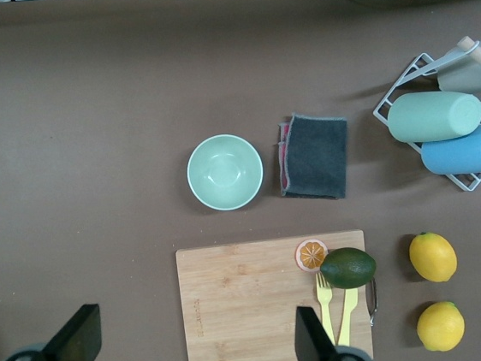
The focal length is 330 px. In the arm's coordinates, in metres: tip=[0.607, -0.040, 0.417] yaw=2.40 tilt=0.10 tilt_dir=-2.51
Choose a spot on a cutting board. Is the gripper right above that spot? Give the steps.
Cutting board: pixel (271, 303)
Going straight down, the gripper lands at: (210, 224)
Error right in the image ≈ 0.105 m
Error up in the image ≈ -0.140 m
Image right, in the arm's axes = (cos(yaw), sin(yaw)) = (cos(2.40), sin(2.40)) = (-0.737, 0.675)
Image up, in the arm's axes = (-sin(yaw), cos(yaw)) = (-0.675, -0.737)
Move = error right · image right + error up · image up = 0.105 · (-0.737, 0.675) + (-0.140) · (-0.675, -0.737) = (0.017, 0.174) m
Goal = tip + move = (0.607, -0.040) + (0.017, 0.174) = (0.624, 0.134) m
Distance to move = √(0.017² + 0.174²) = 0.175 m
Lined up (within 0.02 m)? 0.175 ≥ 0.02, so no
